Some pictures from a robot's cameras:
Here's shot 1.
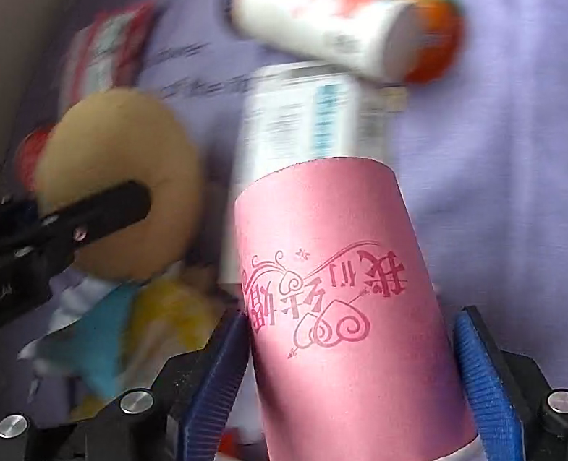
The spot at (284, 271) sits 4.3 in from the camera.
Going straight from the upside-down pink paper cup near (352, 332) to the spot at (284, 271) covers 0.9 in.
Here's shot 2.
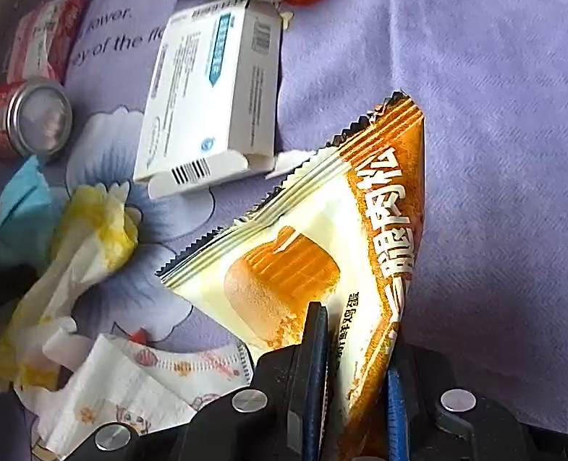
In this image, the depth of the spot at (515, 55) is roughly 7.5 in.
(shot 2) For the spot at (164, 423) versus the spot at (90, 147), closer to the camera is the spot at (164, 423).
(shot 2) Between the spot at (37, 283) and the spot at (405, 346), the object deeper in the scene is the spot at (37, 283).
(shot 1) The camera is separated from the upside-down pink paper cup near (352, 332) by 3.9 in.
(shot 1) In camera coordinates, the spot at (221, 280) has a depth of 9.5 in.
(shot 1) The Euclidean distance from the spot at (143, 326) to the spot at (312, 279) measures 5.8 in.
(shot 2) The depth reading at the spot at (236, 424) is 3.0 in.
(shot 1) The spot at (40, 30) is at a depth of 16.8 in.
